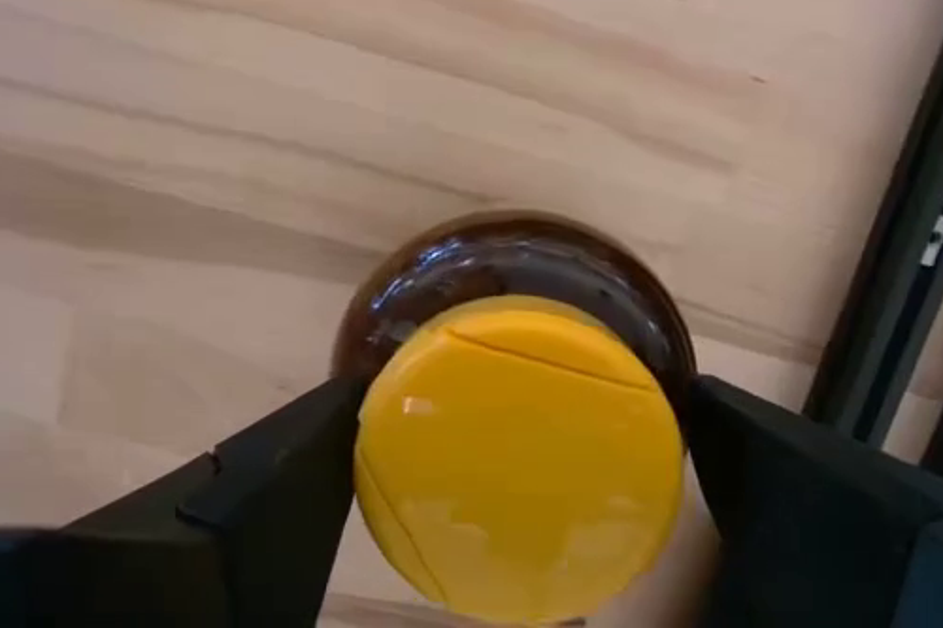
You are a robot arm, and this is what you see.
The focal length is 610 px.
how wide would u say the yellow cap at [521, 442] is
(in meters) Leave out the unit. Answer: 0.050
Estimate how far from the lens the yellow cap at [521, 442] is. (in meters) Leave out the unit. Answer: 0.089
